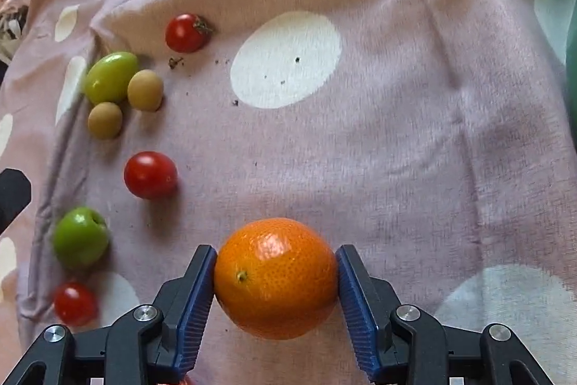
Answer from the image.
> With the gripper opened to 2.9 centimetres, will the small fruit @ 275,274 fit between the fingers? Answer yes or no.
no
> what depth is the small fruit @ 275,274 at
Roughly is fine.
Approximately 9 centimetres.
